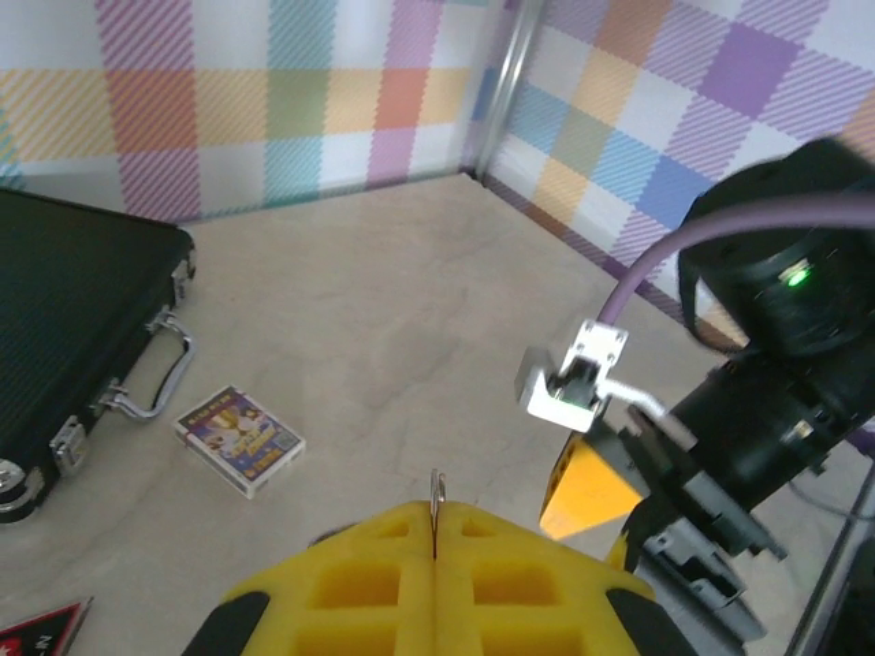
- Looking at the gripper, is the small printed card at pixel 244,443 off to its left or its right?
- left
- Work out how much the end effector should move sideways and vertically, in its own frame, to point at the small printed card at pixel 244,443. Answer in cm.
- left: 14.5cm, then down: 19.1cm
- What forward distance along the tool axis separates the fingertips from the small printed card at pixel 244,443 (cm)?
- 26.9cm
